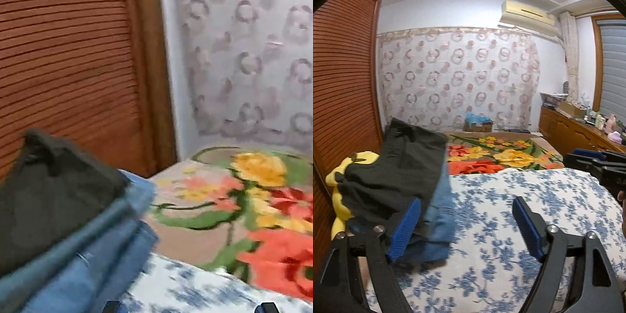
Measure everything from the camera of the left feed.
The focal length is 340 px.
Prompt: Estimate, in the real 3D scene, the distance from the surface at (37, 231) to the surface at (238, 293).
Response: 0.21 m.

Prompt: For this image, is the surface at (171, 238) less than 0.7 m away from the camera? Answer yes or no.
Response: No.

Prompt: Range to the surface at (200, 103)?
Response: 2.30 m.

Prompt: Who's closer to the camera, the surface at (197, 98) or the surface at (133, 111)?
Response: The surface at (133, 111).

Prompt: Tell me how far into the scene the surface at (37, 231) sits, measured from the camera.
Response: 0.31 m.

